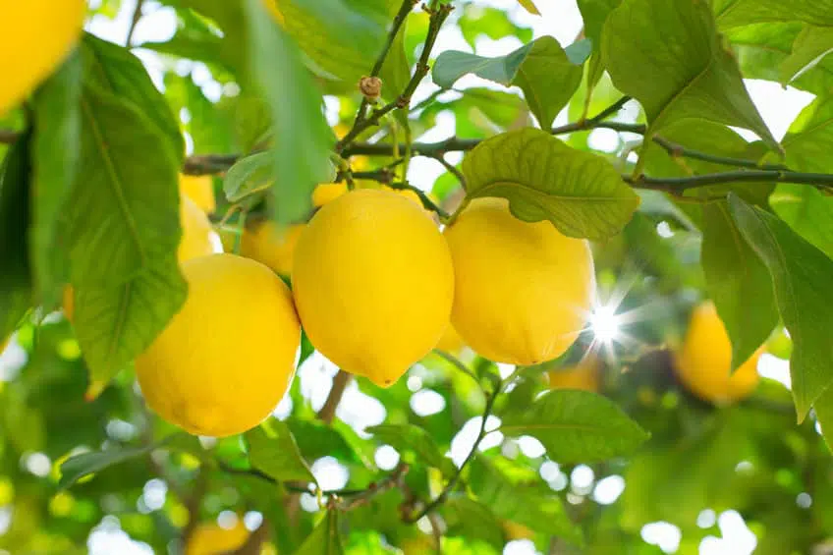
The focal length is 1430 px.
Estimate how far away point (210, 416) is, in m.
0.594
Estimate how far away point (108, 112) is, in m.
0.497
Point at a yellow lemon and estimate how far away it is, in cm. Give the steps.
Pixel: (372, 283)
Edges: (362, 191), (384, 385)
Size in the image = √((384 − 362)² + (385 − 191)²) = 195 px
Physical size ≈ 8.0 cm
Depth = focal length × physical size / size in the image = 1430 × 8.0 / 195 = 58.7 cm
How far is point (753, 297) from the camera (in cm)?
70.2
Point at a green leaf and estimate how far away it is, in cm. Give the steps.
Pixel: (122, 233)
Edges: (119, 97), (122, 365)
Size in the image = √((122 − 119)² + (365 − 97)²) = 268 px
Physical size ≈ 9.4 cm
Depth = focal length × physical size / size in the image = 1430 × 9.4 / 268 = 50.2 cm
